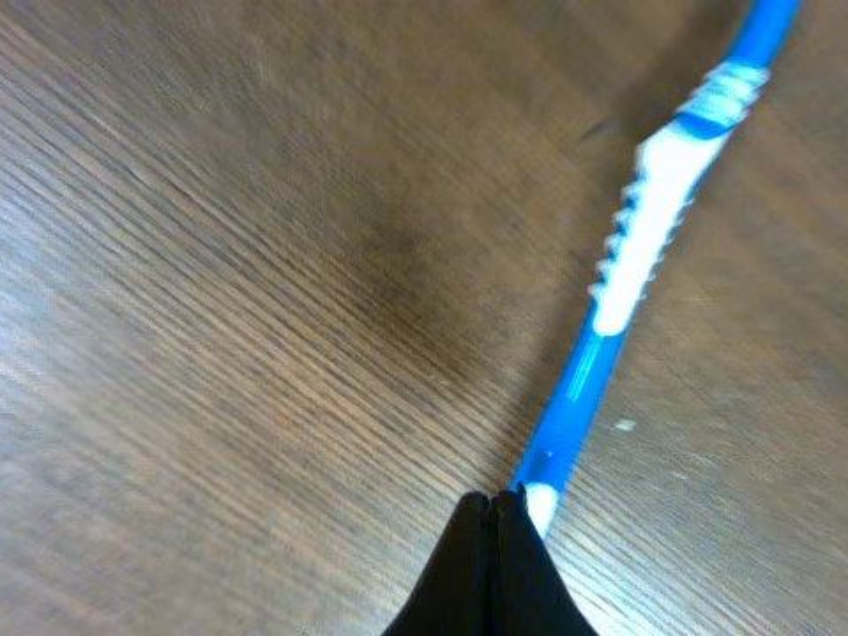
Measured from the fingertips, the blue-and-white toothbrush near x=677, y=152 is 0.071 m away.
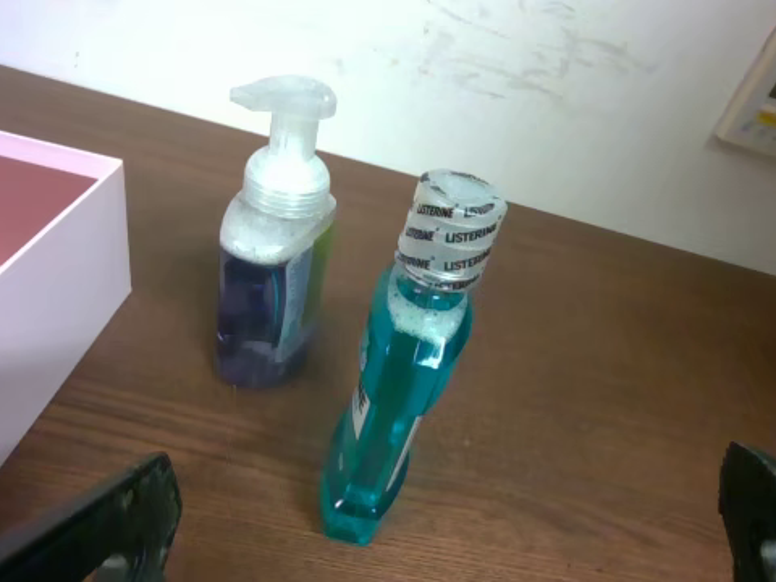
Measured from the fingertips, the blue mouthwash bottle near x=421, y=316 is 0.094 m away.
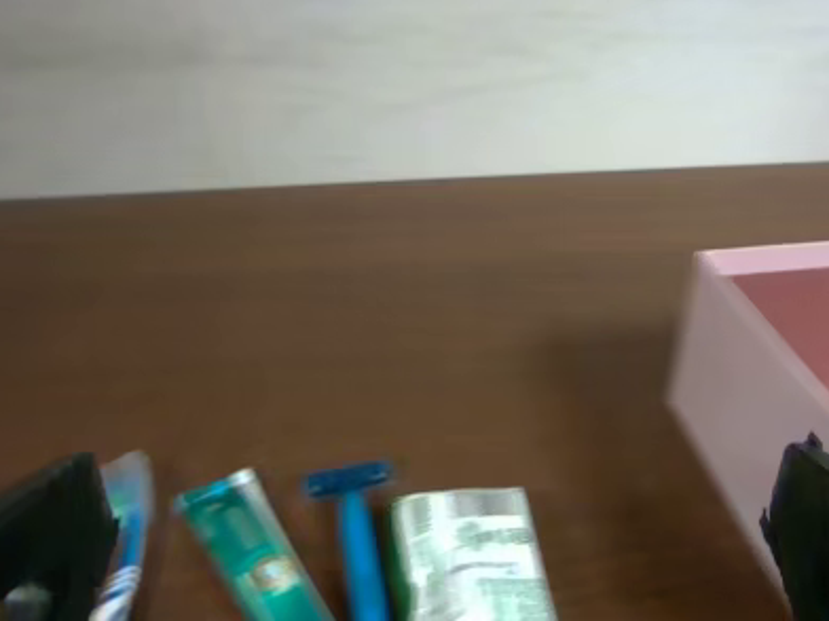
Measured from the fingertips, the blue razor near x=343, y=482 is 0.234 m away.
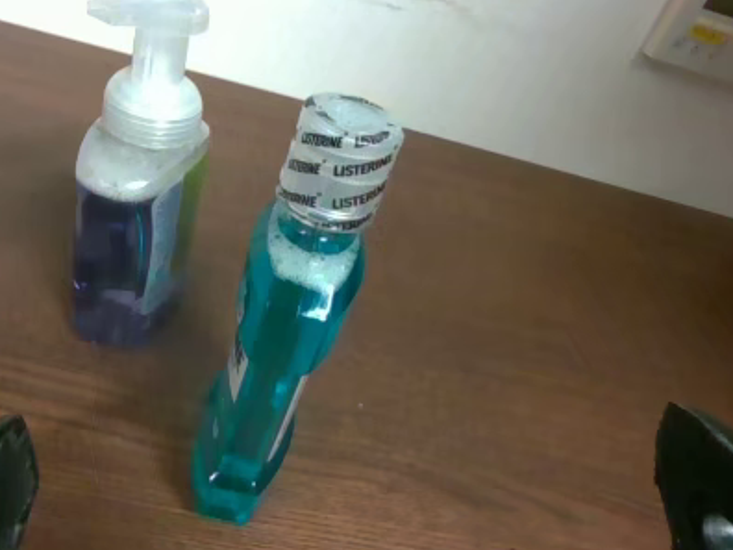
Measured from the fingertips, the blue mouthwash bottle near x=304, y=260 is 0.094 m away.
